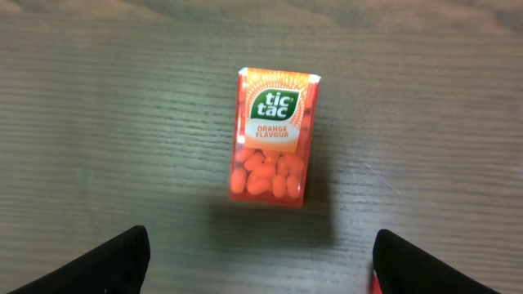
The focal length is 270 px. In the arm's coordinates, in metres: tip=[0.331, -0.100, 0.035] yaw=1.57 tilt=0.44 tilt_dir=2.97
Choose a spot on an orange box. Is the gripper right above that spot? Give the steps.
Orange box: at (274, 134)
Where the gripper would land: (254, 212)
Error right in the picture: about 0.009 m
Error up in the picture: about 0.041 m
Picture right, in the arm's axes = (cos(yaw), sin(yaw)) = (cos(1.57), sin(1.57)) = (0.001, 1.000)
Picture up, in the arm's axes = (-sin(yaw), cos(yaw)) = (-1.000, 0.001)
Move = error right * picture right + error up * picture up = 0.009 * (0.001, 1.000) + 0.041 * (-1.000, 0.001) = (-0.041, 0.009) m
Goal = tip + move = (0.331, -0.100) + (-0.041, 0.009) = (0.290, -0.091) m
Distance to move = sqrt((-0.041)^2 + 0.009^2) = 0.042 m
Lined up (within 0.02 m)? 0.042 >= 0.02, so no
